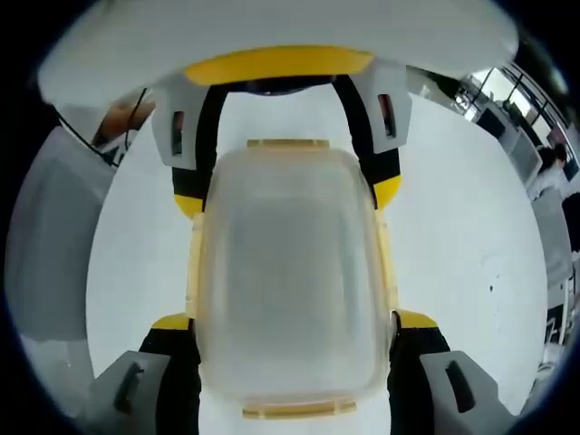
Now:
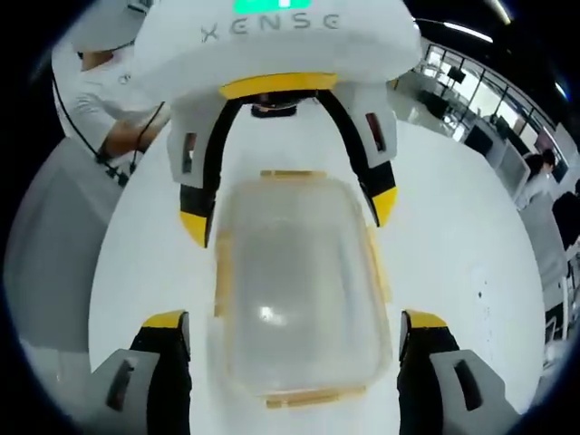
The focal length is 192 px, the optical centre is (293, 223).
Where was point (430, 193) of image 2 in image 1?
[443, 173]
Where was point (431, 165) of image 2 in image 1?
[444, 143]
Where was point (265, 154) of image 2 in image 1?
[262, 126]
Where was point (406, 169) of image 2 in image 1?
[417, 146]
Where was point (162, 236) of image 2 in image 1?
[152, 220]
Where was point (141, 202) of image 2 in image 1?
[133, 184]
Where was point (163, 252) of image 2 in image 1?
[153, 236]
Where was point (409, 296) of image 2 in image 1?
[414, 288]
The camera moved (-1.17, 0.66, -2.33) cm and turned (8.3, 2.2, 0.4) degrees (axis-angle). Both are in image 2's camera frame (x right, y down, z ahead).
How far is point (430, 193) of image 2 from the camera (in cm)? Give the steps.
Same point in image 1: (443, 173)
Lens distortion: too large to triangulate
Depth by eye ≈ 29.1 cm
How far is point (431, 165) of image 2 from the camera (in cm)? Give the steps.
Same point in image 1: (444, 143)
Lens distortion: too large to triangulate
Depth by eye ≈ 34.7 cm
